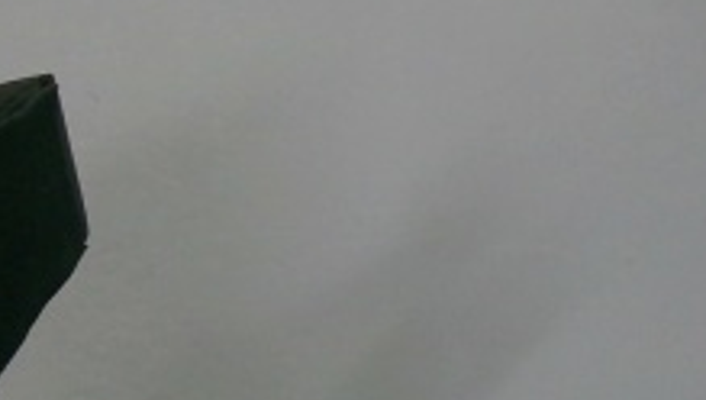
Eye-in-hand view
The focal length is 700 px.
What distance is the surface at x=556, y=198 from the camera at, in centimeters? 20.2
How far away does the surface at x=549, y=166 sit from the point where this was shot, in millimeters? 208
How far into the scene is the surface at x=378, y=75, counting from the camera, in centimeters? 22.2
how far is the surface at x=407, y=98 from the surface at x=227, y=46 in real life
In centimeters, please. 6.0
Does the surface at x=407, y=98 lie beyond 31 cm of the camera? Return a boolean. False
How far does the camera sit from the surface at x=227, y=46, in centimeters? 22.4
